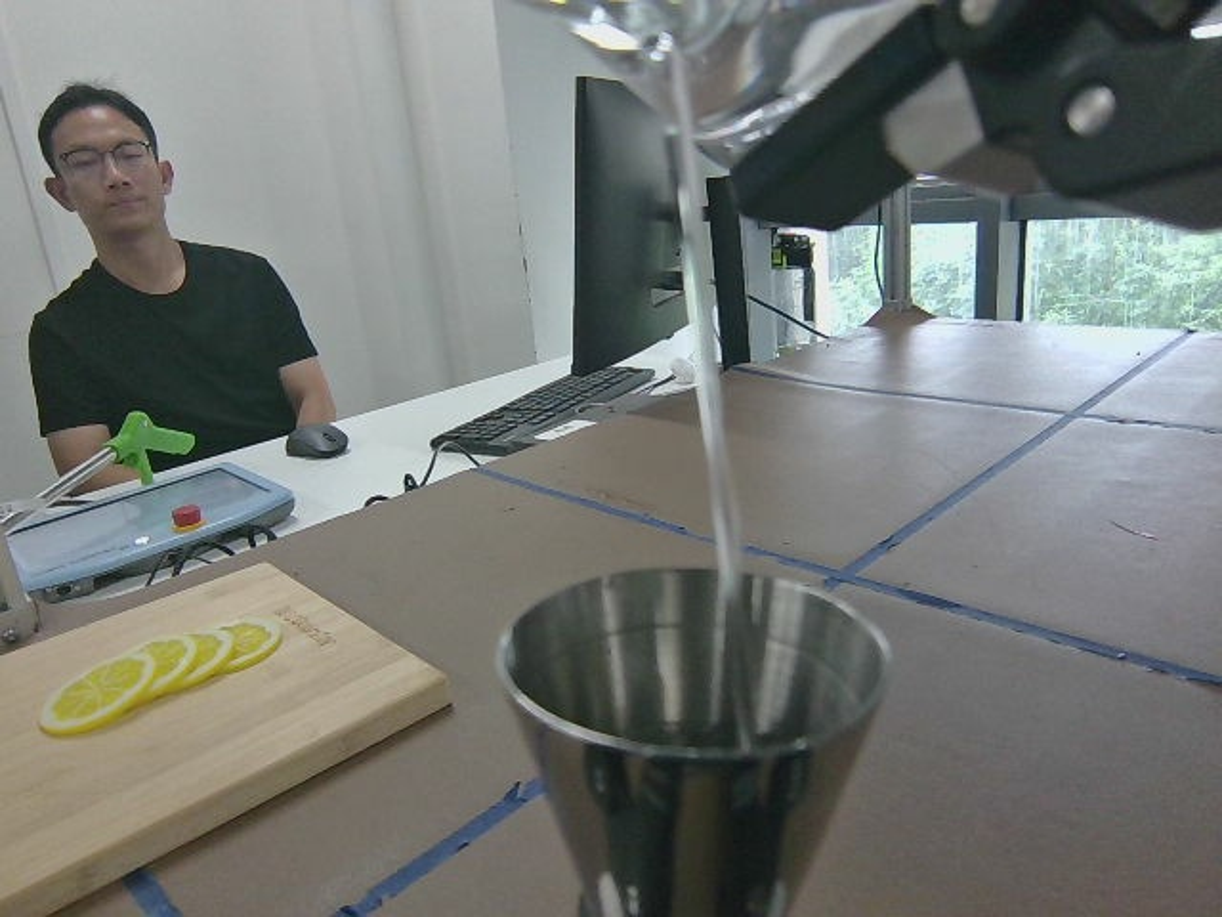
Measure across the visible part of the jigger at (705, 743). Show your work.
Physical span ~ 4.2 cm
Endpoints: (527, 743), (860, 743)
Span in pixels = 860 - 527 = 333 px
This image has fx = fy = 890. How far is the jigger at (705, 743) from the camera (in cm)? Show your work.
Depth = focal length * physical span / span in pixels = 890 * 4.2 / 333 = 11.2 cm
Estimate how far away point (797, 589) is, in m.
0.130
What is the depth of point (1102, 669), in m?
0.439
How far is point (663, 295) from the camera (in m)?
1.168
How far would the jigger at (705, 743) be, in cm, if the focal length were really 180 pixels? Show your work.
Depth = focal length * physical span / span in pixels = 180 * 4.2 / 333 = 2.3 cm
